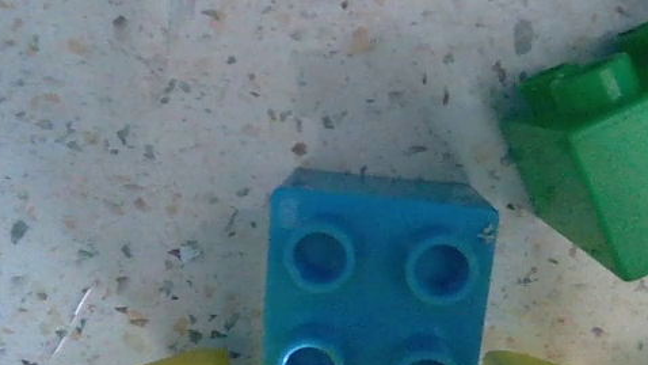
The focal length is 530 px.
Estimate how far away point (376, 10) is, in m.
0.09
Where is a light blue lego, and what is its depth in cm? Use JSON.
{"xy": [381, 262], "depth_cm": 7.4}
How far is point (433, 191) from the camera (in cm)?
8.0
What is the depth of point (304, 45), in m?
0.09
